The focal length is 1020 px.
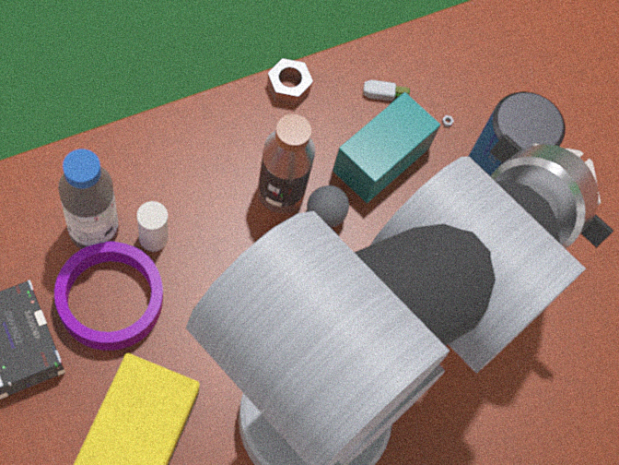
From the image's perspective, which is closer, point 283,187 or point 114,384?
point 114,384

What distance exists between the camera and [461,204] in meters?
0.66

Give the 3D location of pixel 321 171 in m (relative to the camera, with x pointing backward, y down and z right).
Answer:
(-1.001, -0.060, 0.011)

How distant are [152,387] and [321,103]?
0.34 meters

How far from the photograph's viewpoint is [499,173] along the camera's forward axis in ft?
2.61

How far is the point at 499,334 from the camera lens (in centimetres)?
64.6

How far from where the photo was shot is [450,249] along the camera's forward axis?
24.74 inches

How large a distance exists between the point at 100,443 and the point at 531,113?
18.41 inches

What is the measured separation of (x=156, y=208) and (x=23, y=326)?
15.4 centimetres

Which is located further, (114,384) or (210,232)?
(210,232)

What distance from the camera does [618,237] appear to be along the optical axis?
3.311ft

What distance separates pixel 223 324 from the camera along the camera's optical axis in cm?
54.0

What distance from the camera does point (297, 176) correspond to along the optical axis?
90.9 centimetres

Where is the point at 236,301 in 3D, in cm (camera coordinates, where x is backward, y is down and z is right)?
(-53.3, 3.6, -3.8)

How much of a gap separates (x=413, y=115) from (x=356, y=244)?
0.14 metres

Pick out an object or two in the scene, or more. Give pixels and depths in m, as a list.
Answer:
- block [385, 147]: 0.964 m
- bottle [286, 164]: 0.894 m
- plug [383, 90]: 1.031 m

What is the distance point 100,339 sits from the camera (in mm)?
884
